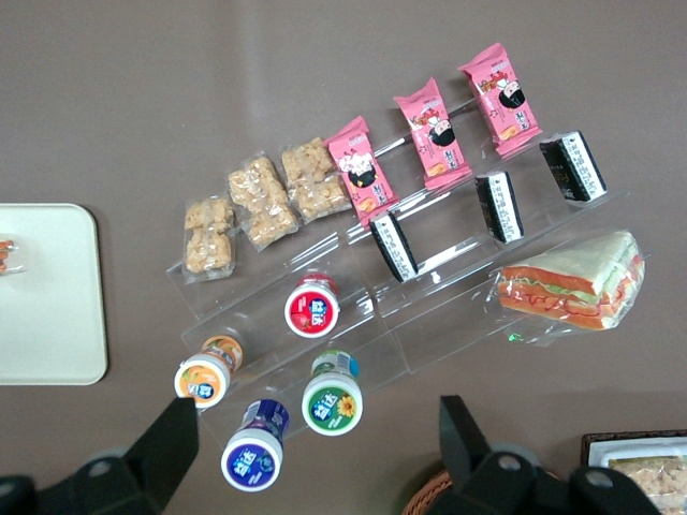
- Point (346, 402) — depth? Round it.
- 15 inches.
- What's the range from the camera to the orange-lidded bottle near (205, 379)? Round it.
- 17 inches.
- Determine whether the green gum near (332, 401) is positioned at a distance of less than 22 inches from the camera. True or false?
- True.
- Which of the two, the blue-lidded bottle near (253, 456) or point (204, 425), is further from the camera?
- Point (204, 425).
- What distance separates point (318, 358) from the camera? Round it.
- 17 inches.
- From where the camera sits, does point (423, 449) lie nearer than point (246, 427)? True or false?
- False.
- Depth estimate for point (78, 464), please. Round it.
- 25 inches.
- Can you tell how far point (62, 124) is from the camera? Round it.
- 22 inches.
